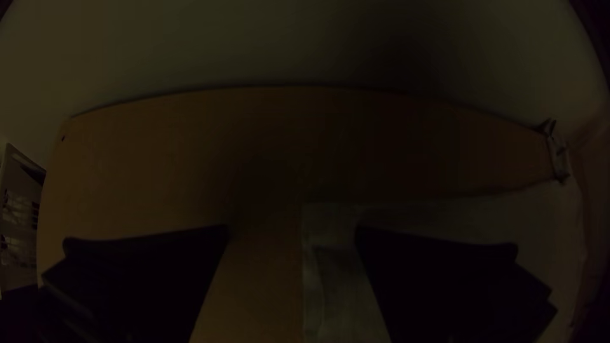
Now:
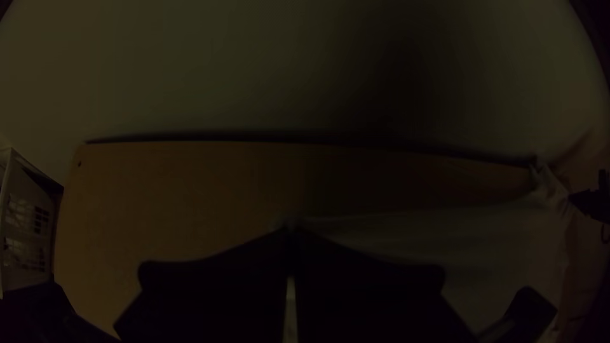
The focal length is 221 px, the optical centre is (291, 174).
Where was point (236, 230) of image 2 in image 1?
[219, 185]
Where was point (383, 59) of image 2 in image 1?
out of view
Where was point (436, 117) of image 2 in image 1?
[448, 61]
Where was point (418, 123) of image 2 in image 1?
[429, 68]
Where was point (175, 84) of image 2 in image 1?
[155, 32]
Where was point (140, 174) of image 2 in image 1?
[117, 136]
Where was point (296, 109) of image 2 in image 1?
[290, 49]
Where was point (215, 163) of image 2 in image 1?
[198, 112]
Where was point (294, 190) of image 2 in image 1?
[291, 133]
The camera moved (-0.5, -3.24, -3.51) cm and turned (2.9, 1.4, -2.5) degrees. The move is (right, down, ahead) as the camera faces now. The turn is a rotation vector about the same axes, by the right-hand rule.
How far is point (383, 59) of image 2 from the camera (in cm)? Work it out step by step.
In image 1: out of view, so can't triangulate
Depth by eye ~ 14.0 cm
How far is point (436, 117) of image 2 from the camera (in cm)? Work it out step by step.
In image 1: (448, 61)
Lens distortion: too large to triangulate
Depth by eye ~ 19.4 cm
